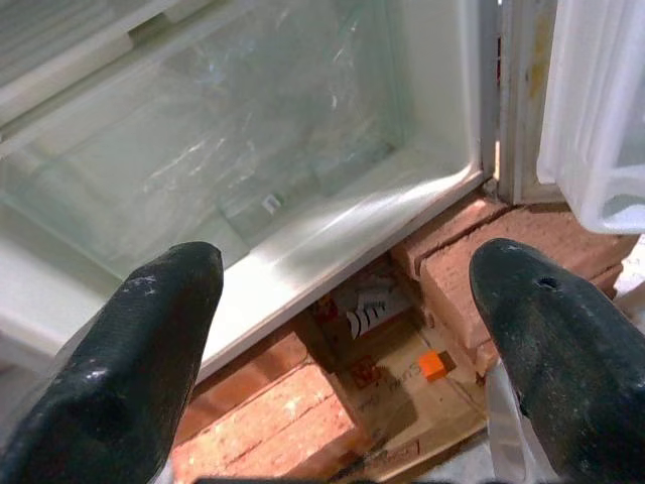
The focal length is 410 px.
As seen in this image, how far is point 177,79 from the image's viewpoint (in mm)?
309

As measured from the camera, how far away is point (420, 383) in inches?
20.44

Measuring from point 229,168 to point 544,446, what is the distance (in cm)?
35.7

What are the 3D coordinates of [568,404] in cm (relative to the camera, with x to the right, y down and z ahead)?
(4.0, 2.7, 6.6)

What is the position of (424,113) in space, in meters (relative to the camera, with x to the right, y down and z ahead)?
(0.108, -0.139, 0.441)

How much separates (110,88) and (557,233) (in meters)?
0.41

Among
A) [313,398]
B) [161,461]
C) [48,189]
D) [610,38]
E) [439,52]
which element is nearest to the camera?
[161,461]

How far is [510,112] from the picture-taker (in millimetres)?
339

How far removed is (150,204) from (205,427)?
242 millimetres

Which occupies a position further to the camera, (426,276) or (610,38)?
(426,276)

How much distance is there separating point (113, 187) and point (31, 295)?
0.337ft

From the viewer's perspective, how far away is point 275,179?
16.75 inches

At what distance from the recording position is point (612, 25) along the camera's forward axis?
0.21 meters

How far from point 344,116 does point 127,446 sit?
1.307ft

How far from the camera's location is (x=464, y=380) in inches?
19.29

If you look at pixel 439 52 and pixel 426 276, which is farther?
pixel 426 276

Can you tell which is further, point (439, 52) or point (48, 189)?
point (439, 52)

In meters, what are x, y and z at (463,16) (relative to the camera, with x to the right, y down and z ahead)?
(0.107, -0.175, 0.314)

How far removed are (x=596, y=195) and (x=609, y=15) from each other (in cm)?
11.5

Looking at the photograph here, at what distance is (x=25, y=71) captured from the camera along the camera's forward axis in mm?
251

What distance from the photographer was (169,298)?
0.07 metres

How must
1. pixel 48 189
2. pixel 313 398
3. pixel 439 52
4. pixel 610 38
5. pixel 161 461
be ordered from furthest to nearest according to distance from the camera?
pixel 313 398 > pixel 439 52 > pixel 48 189 > pixel 610 38 > pixel 161 461

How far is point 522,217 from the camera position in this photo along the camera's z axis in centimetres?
41.6
